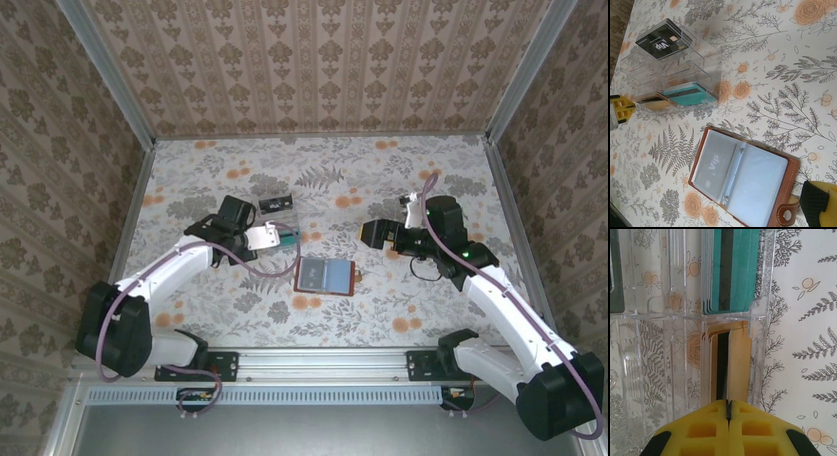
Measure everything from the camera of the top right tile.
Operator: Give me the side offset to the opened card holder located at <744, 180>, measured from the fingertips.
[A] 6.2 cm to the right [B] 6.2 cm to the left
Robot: [A] 6.2 cm to the right
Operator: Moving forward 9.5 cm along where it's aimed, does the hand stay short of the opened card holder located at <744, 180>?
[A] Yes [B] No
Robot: [A] Yes
